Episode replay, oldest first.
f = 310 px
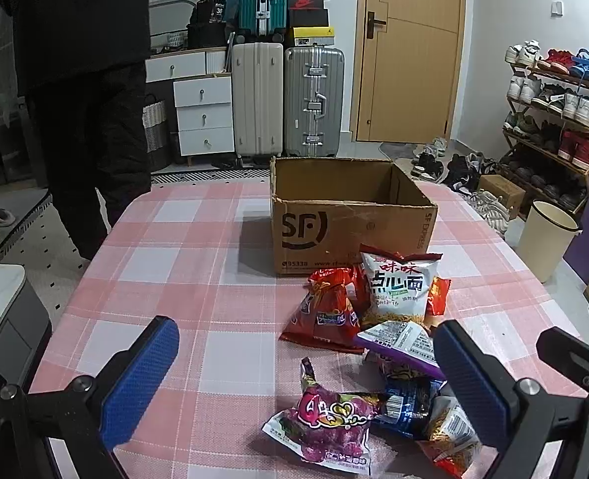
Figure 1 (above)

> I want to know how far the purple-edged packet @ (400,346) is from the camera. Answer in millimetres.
265 millimetres
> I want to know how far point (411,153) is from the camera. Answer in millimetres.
2753 millimetres
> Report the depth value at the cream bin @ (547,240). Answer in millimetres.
1090 millimetres
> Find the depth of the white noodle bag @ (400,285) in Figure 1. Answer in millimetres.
329 millimetres
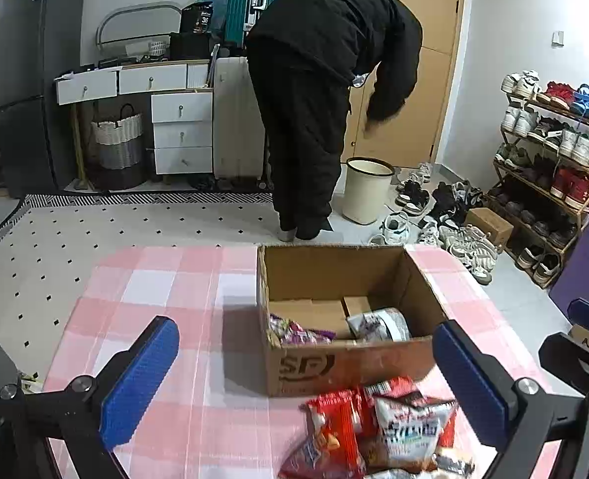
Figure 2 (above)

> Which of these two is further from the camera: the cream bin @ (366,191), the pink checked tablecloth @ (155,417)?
the cream bin
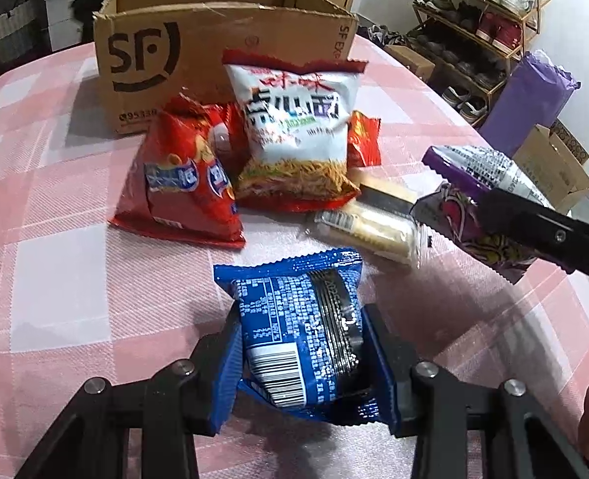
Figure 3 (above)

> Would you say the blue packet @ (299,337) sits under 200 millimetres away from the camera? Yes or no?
yes
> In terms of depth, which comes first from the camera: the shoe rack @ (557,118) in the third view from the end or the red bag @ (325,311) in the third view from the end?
the red bag
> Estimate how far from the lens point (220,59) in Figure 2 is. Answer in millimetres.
1603 millimetres
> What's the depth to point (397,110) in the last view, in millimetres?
363 millimetres
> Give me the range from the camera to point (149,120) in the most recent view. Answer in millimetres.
247 millimetres
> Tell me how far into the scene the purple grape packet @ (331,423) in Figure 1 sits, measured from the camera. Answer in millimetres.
222 millimetres
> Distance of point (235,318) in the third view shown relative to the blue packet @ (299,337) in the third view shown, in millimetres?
24 millimetres
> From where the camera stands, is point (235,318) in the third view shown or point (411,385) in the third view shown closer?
point (411,385) in the third view shown
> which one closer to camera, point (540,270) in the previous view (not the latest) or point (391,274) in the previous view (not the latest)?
point (391,274) in the previous view (not the latest)
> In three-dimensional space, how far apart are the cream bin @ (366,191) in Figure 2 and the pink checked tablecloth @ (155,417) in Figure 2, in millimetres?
1653 millimetres
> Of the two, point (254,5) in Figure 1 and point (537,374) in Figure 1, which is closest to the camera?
point (537,374) in Figure 1
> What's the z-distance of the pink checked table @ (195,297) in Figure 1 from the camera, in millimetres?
399 millimetres
